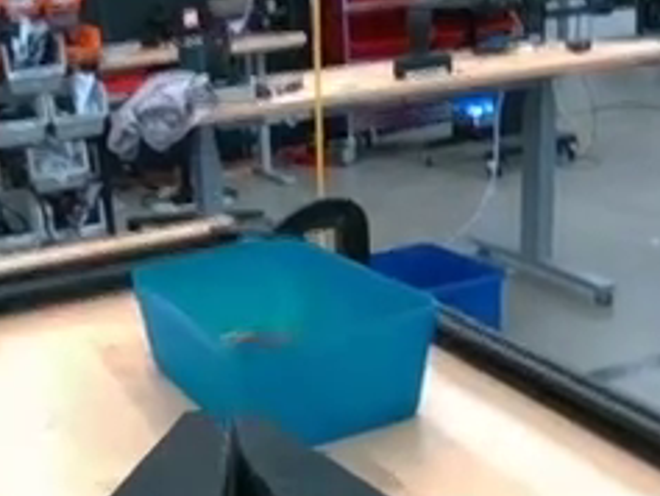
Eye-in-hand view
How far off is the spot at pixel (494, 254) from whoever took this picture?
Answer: 132.4 inches.
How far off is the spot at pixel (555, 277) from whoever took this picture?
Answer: 125.6 inches.
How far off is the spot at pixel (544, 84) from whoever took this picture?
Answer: 120.6 inches.
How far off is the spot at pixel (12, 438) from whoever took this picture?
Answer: 20.0 inches.
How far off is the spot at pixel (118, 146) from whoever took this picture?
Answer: 89.7 inches.
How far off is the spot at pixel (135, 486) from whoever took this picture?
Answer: 3.1 inches.
